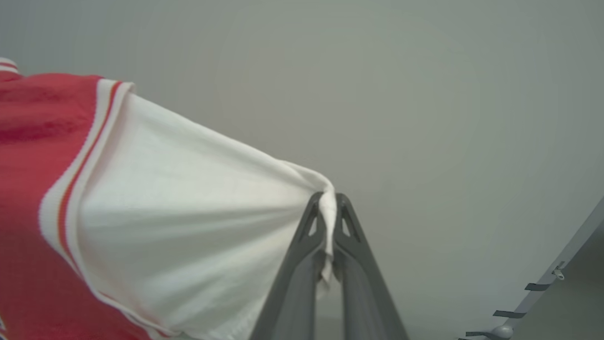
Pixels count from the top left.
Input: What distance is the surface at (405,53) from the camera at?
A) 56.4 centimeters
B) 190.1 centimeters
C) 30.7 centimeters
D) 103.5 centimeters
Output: C) 30.7 centimeters
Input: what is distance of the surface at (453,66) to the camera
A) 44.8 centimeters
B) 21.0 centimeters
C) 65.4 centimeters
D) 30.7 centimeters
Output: D) 30.7 centimeters
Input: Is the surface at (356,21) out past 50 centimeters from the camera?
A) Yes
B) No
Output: B) No
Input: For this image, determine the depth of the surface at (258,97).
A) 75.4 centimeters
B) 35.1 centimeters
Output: B) 35.1 centimeters
